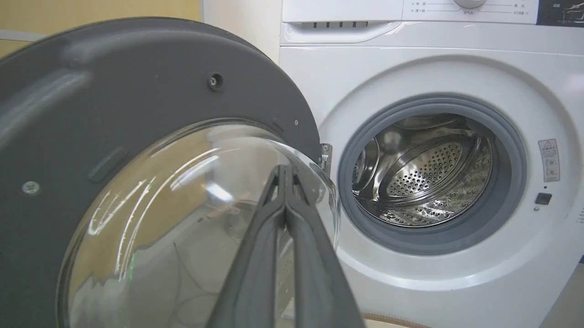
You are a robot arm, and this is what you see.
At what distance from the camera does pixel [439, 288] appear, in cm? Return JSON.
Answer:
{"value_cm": 47.1}
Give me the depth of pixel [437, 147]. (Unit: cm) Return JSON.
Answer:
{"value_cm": 71.7}
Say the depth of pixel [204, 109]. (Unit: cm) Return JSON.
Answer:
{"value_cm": 20.2}
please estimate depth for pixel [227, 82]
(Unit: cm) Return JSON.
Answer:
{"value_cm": 21.4}
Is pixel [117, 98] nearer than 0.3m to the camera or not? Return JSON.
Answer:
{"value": true}
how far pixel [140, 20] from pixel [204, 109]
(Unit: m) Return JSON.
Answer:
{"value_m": 0.080}
